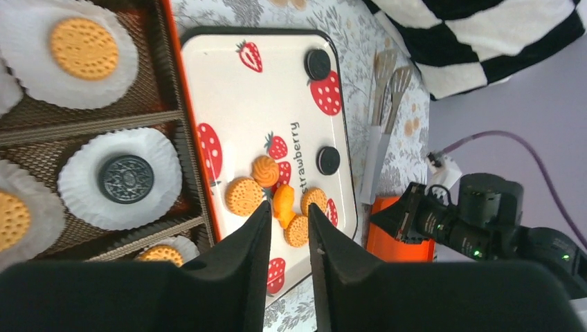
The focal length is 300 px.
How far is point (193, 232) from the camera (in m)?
0.321
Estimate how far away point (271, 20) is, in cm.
39.2
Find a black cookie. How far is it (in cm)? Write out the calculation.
Pixel: (125, 176)
Edge pixels: (126, 155), (126, 203)
Apparent size = 203 - 155 = 48 px
Real size ≈ 4.5 cm
Distance from the camera = focal length · real size / apparent size = 300 · 4.5 / 48 = 28.1 cm
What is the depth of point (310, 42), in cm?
43.5
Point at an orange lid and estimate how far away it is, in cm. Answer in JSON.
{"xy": [392, 250], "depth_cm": 60.7}
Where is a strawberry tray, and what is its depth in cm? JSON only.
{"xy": [268, 111], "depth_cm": 39.4}
